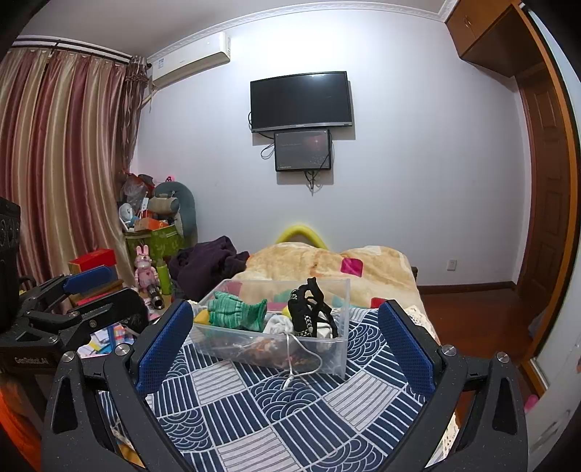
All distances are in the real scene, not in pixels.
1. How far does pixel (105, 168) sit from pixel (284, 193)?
160.5 centimeters
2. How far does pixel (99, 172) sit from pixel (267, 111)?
147.4 centimeters
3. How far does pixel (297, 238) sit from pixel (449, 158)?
137.3 centimeters
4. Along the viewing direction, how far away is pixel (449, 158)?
127.4 centimeters
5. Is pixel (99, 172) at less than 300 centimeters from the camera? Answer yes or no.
Yes
